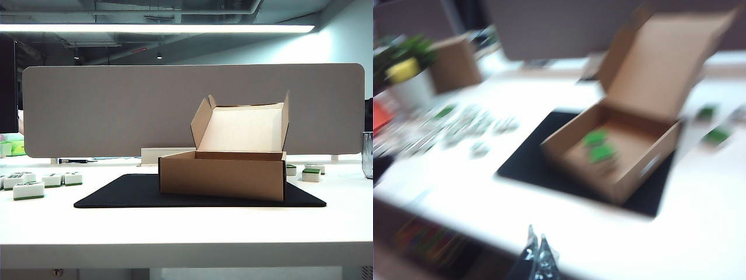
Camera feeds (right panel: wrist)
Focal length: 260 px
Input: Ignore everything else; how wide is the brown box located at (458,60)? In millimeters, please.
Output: 184 mm.
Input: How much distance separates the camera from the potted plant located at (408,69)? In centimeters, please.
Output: 91.0 cm.
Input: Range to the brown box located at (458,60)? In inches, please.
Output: 41.2 in.
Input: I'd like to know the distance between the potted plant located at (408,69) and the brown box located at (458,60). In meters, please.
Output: 0.192 m.
